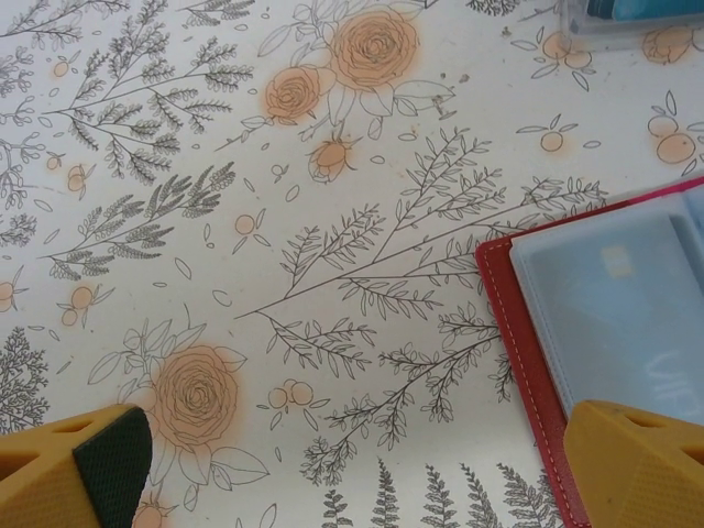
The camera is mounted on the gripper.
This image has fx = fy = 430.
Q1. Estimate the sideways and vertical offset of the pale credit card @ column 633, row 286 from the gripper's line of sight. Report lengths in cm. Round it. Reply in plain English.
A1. To aim the arm at the pale credit card @ column 633, row 286, jog it 10 cm right and 0 cm up.

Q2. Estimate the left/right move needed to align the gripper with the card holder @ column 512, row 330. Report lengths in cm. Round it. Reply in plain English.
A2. Lining my fingers up with the card holder @ column 512, row 330 takes a sideways move of 6 cm right.

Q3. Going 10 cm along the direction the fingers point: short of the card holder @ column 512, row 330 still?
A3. no

